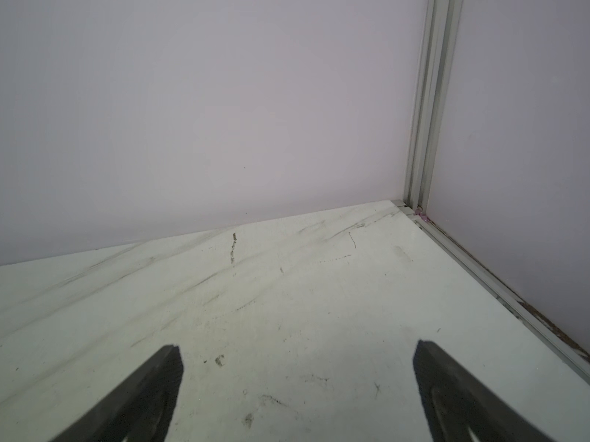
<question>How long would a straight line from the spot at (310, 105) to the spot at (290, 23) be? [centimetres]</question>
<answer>Looks like 10.2 centimeters.</answer>
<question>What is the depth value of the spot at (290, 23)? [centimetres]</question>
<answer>Approximately 32.7 centimeters.</answer>
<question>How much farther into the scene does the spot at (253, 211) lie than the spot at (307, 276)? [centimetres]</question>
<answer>The gap is 13.8 centimeters.</answer>
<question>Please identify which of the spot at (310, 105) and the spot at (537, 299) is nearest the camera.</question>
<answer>the spot at (537, 299)</answer>
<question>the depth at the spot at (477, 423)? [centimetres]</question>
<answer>Maybe 6.6 centimeters.</answer>
